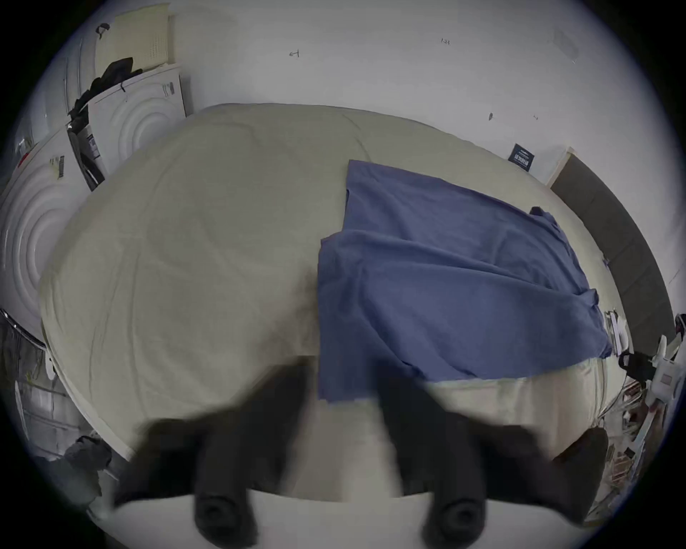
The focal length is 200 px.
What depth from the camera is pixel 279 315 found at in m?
0.170

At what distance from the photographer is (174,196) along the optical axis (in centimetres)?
24.1

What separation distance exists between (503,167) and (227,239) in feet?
3.223

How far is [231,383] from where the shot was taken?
0.440 feet

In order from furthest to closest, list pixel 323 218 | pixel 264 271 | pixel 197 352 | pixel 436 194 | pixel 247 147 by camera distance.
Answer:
pixel 247 147 → pixel 436 194 → pixel 323 218 → pixel 264 271 → pixel 197 352

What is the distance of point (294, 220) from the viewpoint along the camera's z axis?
23.0 cm

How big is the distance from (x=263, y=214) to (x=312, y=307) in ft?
0.449

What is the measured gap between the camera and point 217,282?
17.7 centimetres

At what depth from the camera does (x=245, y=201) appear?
9.50 inches

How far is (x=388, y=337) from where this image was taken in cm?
14.9

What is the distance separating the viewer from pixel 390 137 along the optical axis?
464 millimetres

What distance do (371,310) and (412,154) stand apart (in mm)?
415

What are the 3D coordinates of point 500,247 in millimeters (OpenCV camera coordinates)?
(249, -45, 257)

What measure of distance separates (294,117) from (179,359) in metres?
0.675

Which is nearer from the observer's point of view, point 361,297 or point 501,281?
point 361,297

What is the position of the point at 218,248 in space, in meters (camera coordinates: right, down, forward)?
(-0.139, -0.030, 0.198)

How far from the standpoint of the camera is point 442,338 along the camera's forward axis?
0.568ft

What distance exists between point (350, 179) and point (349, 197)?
48 millimetres

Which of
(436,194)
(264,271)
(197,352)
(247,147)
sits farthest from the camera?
(247,147)

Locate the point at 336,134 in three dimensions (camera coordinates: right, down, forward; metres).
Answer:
(-0.016, -0.345, 0.418)

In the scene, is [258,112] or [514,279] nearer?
[514,279]

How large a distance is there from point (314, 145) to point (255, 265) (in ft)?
1.001

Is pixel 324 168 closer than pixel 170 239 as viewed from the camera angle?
No
